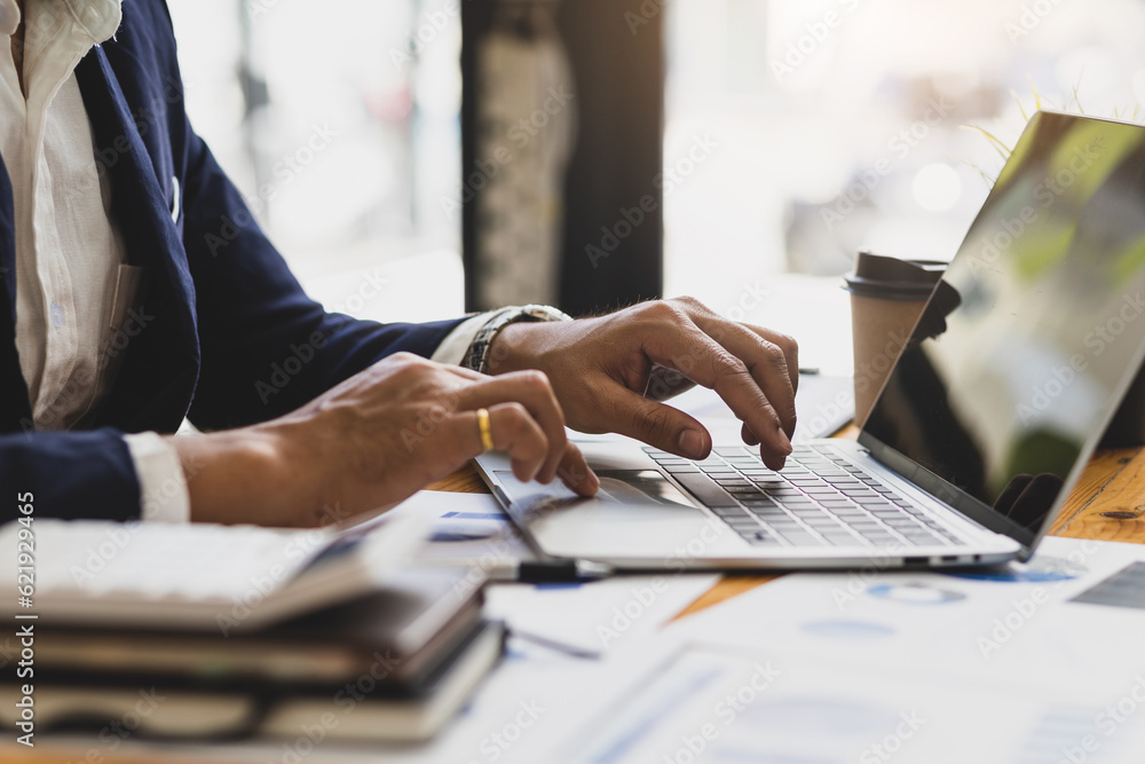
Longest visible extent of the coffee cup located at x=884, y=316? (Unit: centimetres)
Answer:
13 cm
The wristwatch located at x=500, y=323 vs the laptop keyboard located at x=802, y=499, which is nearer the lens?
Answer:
the laptop keyboard
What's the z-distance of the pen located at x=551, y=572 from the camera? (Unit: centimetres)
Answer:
80 cm
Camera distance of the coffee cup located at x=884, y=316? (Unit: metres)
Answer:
1.13 m
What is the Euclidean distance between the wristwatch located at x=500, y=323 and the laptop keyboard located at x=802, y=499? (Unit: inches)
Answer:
12 in
